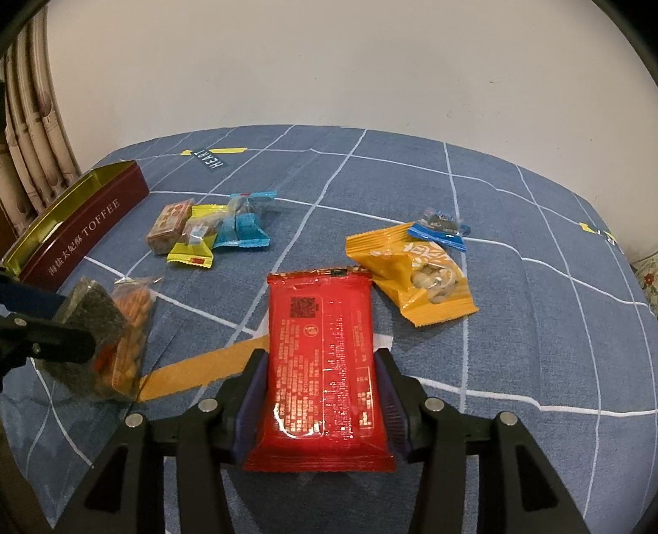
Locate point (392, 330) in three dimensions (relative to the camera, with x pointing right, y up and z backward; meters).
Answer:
(0.035, -0.034, -0.137)

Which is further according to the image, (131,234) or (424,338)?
(131,234)

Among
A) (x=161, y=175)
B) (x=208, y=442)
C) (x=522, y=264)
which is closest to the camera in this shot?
(x=208, y=442)

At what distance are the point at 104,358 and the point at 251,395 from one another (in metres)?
0.101

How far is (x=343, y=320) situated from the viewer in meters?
0.127

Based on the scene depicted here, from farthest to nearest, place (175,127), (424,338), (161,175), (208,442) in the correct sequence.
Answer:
(175,127)
(161,175)
(424,338)
(208,442)

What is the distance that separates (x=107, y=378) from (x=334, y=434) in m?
0.123

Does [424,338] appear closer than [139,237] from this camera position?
Yes

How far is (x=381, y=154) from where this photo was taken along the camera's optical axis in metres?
0.308

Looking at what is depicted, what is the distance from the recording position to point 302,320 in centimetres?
12.7

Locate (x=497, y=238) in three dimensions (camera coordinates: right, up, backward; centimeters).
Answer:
(14.7, 2.8, -19.4)

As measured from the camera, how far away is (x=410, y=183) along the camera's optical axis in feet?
0.835

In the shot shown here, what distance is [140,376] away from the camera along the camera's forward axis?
0.114 metres

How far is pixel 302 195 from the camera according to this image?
238 millimetres

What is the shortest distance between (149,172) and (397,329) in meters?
0.435

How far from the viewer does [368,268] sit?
0.149 m

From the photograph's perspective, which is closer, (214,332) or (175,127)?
(214,332)

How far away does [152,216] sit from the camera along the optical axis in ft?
0.769

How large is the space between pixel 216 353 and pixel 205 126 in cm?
52.8

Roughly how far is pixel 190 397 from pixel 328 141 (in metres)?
0.348

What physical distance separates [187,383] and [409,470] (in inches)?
4.68

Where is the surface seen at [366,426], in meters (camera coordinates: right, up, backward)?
(0.016, -0.066, -0.093)

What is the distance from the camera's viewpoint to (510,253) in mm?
181
